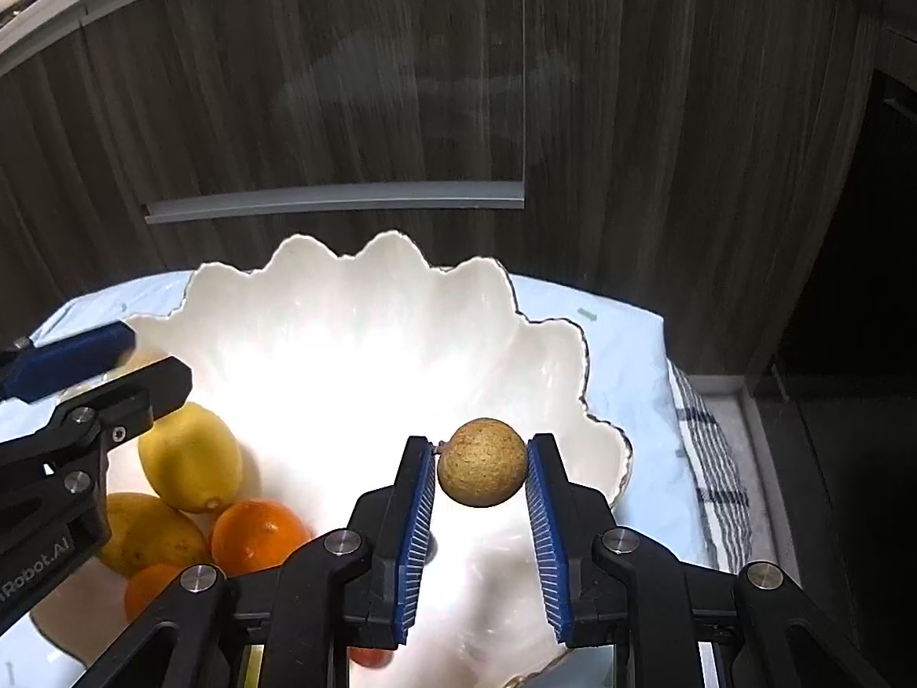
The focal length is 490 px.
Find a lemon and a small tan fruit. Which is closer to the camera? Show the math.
Lemon: at (189, 453), depth: about 18.9 cm
Small tan fruit: at (482, 467), depth: about 10.9 cm
Compare the depths: 10.9 < 18.9
Answer: small tan fruit
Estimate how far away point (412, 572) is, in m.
0.078
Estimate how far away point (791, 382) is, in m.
0.599
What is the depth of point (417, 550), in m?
0.083
